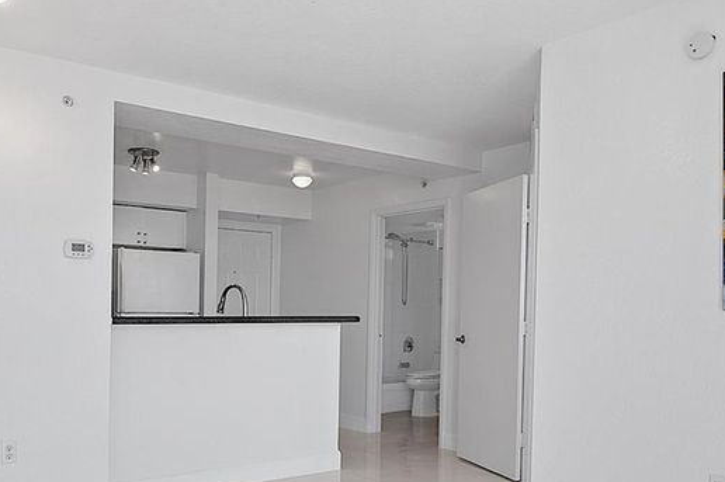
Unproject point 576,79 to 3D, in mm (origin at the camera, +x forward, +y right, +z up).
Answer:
(3701, 987, 726)

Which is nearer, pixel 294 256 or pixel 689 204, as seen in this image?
pixel 689 204

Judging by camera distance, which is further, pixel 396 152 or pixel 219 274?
pixel 219 274

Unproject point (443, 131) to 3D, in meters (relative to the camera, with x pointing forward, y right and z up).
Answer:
(5.63, 0.57, 0.76)

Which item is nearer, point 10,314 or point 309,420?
point 10,314

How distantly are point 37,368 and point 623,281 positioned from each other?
2863mm

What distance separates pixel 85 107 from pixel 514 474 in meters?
3.50

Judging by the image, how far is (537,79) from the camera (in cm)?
434

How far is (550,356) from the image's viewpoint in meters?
3.67

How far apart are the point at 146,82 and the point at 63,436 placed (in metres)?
1.97

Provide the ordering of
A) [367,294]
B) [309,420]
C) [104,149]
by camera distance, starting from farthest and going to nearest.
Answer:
[367,294], [309,420], [104,149]

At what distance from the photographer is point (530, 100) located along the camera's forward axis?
4.79 meters

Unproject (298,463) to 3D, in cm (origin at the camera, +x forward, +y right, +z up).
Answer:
(511, -44, -154)

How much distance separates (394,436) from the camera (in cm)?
686

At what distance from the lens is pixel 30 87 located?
12.7 ft

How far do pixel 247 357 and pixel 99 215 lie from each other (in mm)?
1422

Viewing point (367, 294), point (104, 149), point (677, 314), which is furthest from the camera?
point (367, 294)

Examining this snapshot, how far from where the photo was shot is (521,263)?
5.15 m

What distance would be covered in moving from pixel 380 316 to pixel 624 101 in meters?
3.91

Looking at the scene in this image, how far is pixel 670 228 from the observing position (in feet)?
10.6

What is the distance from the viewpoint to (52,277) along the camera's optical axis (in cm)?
387

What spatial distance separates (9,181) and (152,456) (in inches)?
69.4

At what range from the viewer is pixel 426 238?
9055 mm
